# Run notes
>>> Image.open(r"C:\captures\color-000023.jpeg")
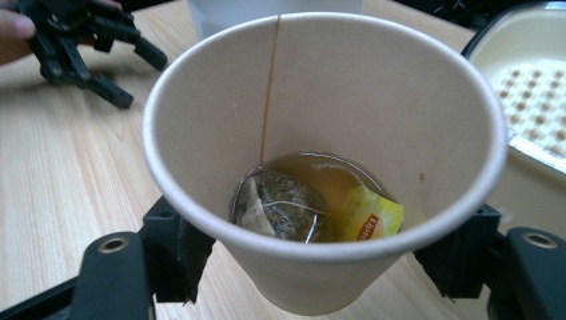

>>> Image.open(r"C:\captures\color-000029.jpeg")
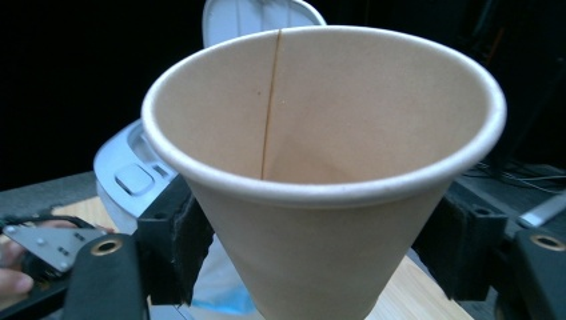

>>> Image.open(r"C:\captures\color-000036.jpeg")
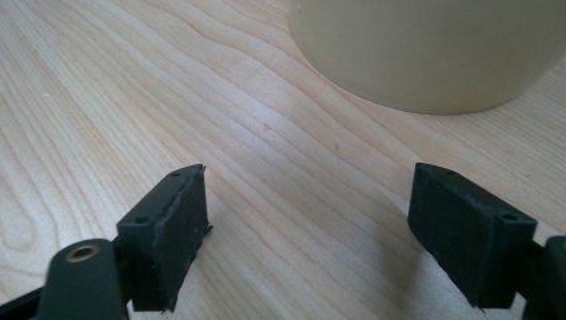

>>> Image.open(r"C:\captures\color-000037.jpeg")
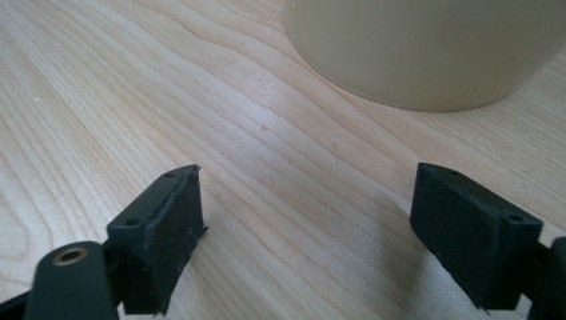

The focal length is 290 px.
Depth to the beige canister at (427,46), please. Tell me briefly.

About 10 centimeters from the camera.

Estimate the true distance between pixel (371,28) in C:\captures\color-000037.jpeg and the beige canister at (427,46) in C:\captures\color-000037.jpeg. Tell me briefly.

About 2 centimeters, straight-line.

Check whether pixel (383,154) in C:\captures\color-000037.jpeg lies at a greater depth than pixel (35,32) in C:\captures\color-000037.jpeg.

no

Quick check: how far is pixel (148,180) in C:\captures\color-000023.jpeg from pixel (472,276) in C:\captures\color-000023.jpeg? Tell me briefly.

Roughly 25 centimeters in a straight line.

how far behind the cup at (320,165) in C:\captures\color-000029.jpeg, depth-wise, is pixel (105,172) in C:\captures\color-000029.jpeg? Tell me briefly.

Something like 11 centimeters.

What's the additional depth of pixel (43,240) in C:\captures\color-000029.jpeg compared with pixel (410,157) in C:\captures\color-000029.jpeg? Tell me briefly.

Approximately 23 centimeters.

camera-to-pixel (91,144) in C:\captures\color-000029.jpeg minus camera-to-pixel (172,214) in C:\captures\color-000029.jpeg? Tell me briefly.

by 133 centimeters

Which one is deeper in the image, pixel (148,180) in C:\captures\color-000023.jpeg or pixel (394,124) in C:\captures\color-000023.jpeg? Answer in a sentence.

That would be pixel (148,180) in C:\captures\color-000023.jpeg.

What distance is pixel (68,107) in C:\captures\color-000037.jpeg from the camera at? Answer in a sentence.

It's about 13 centimeters away.

